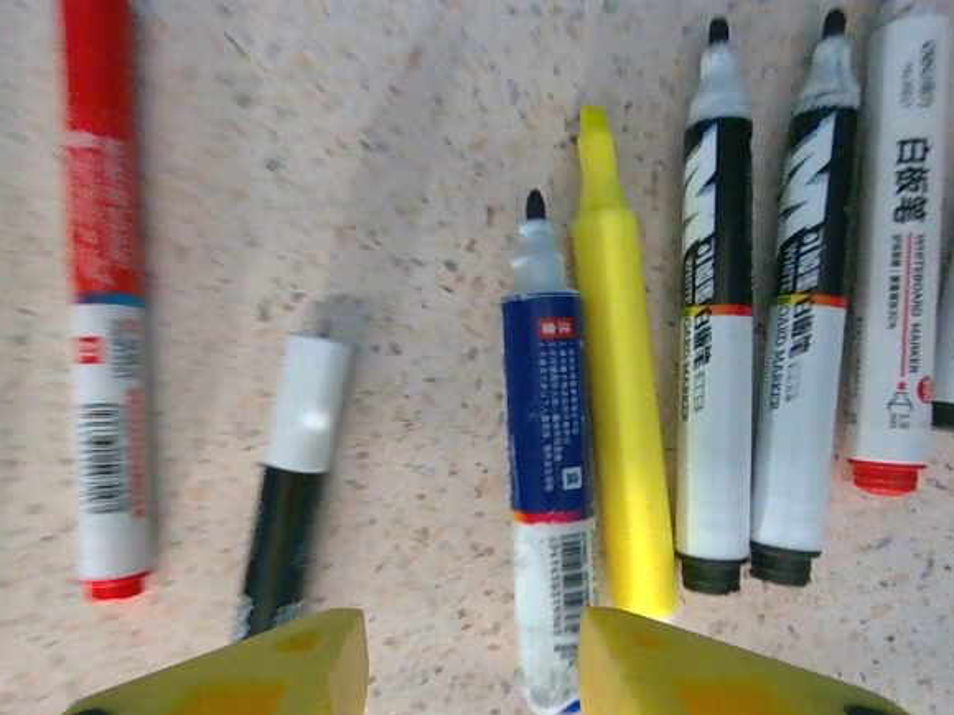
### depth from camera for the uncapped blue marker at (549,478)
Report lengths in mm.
That's 141 millimetres.

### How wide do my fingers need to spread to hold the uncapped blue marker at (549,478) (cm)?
About 1.7 centimetres across.

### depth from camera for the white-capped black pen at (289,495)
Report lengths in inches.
5.8 inches.

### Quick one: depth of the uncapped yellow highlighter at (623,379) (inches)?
Around 5.7 inches.

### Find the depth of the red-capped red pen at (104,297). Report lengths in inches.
It's roughly 5.8 inches from the lens.

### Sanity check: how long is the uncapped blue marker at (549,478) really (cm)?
Estimated 12.0 centimetres.

